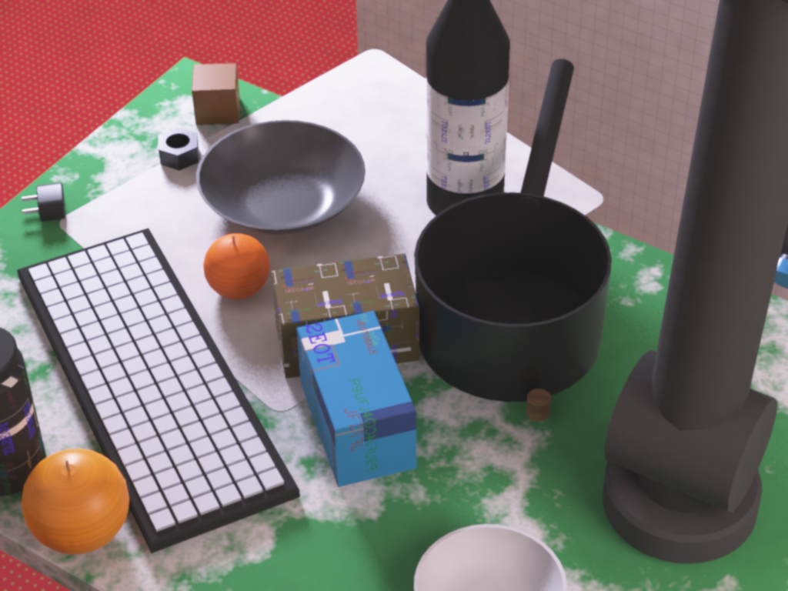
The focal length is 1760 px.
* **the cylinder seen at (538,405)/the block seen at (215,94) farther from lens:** the block
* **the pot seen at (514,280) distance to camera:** 1.62 meters
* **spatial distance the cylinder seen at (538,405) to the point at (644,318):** 0.16 meters
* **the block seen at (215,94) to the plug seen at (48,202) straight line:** 0.21 meters
